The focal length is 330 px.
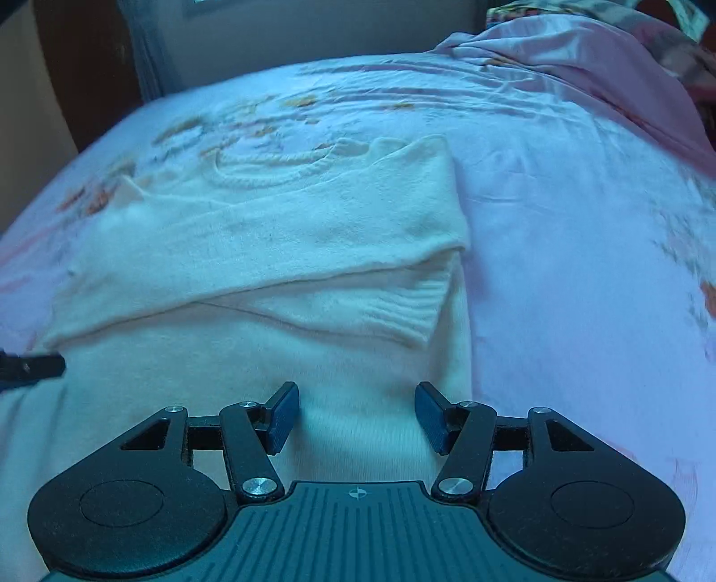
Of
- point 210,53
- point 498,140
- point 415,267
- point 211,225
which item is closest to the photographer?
point 415,267

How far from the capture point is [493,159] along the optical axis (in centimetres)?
29.4

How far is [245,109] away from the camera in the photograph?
0.527m

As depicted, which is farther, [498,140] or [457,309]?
[498,140]

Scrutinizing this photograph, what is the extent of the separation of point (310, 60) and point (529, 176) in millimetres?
1681

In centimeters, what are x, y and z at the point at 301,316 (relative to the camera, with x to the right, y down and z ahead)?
(-3.2, 0.4, 19.2)

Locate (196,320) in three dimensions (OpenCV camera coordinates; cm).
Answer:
(-10.4, 0.7, 19.9)

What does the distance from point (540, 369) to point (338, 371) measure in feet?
0.351

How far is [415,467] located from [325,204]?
210mm

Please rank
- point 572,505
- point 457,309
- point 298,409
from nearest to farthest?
point 572,505 < point 298,409 < point 457,309

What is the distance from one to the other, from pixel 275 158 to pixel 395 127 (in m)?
0.151

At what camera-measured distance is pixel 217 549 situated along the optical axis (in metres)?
0.039

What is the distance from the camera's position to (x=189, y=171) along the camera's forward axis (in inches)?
13.75

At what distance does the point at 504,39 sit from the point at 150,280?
87.1cm

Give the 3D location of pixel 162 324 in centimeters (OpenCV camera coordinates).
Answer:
(-13.2, 1.1, 19.9)

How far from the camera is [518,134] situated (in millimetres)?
336

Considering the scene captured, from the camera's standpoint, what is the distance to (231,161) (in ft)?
1.145

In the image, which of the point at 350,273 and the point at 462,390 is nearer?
the point at 462,390

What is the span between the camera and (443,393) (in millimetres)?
155

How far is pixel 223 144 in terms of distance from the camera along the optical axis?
409 mm

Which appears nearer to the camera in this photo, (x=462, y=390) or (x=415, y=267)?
(x=462, y=390)

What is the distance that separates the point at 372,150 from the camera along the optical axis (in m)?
0.323

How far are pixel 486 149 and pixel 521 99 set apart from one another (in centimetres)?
26.3
